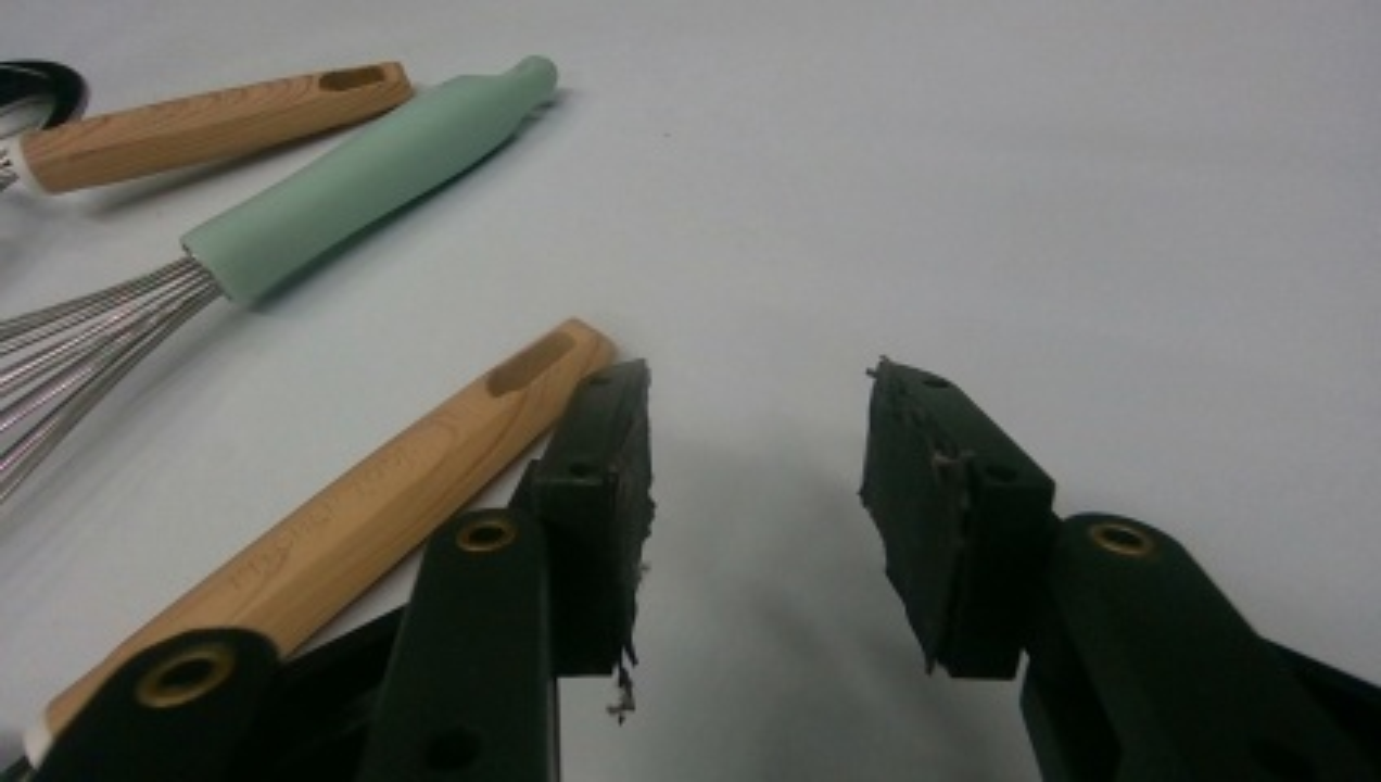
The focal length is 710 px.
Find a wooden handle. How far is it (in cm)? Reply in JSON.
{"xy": [112, 148], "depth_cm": 22.7}
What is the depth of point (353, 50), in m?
0.298
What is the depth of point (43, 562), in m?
0.160
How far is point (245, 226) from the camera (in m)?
0.191
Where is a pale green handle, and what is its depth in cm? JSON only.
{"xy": [262, 242], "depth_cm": 19.3}
